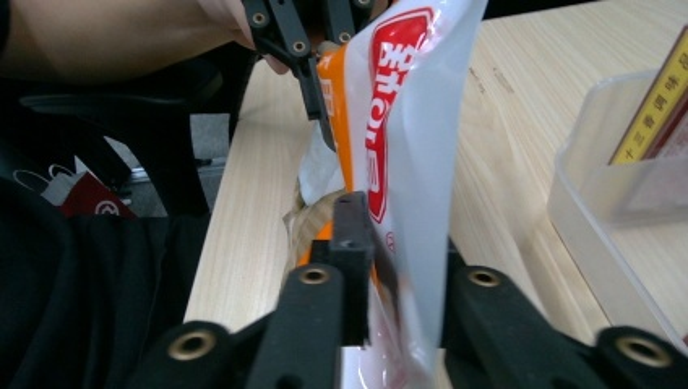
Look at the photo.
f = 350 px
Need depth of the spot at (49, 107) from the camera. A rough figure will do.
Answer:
39cm
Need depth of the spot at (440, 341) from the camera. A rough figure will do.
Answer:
8cm
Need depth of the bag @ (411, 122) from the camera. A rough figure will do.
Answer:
7cm
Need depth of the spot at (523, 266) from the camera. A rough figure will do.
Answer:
23cm
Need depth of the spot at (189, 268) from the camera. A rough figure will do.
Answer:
34cm
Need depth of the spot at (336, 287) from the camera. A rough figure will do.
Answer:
7cm
